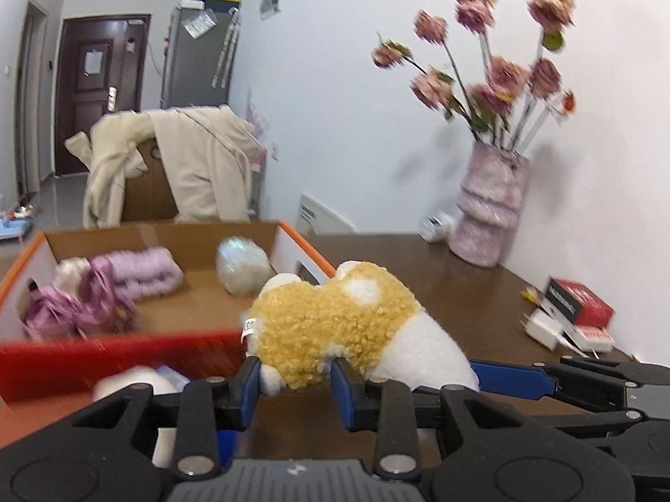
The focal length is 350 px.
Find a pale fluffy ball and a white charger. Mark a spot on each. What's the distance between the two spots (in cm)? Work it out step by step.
Pale fluffy ball: pixel (242, 261), depth ≈ 38.6 cm
White charger: pixel (544, 329), depth ≈ 39.2 cm
Offset in the image plane ≈ 41.4 cm
Depth offset = 39.2 - 38.6 = 0.6 cm
Total distance = sqrt(offset in the image plane^2 + depth offset^2) = sqrt(41.4^2 + 0.6^2) = 41.4 cm
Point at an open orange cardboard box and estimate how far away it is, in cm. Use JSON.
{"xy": [115, 354], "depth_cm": 20.9}
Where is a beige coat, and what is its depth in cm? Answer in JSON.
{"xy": [187, 166], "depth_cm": 92.1}
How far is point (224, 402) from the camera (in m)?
0.10
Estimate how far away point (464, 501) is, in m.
0.05
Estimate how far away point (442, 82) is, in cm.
49.2
